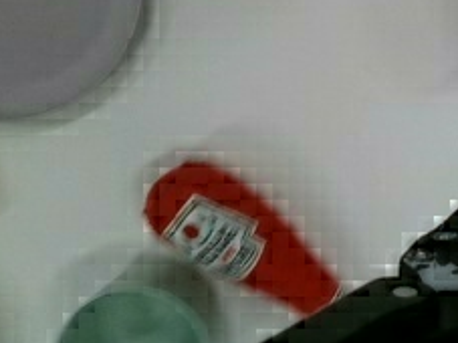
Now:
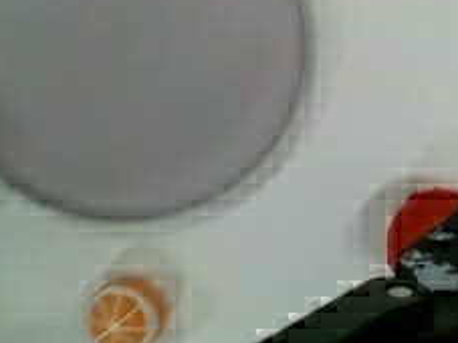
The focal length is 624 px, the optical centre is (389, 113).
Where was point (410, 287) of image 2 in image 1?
on the gripper
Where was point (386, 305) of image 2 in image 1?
on the gripper
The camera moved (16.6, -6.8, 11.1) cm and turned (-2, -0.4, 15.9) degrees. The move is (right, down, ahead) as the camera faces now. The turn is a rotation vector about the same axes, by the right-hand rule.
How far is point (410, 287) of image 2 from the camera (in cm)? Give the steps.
In image 1: it moves with the camera, so can't triangulate
Estimated depth ≈ 10.8 cm
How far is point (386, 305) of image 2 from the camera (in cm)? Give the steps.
In image 1: it moves with the camera, so can't triangulate
Estimated depth ≈ 10.0 cm
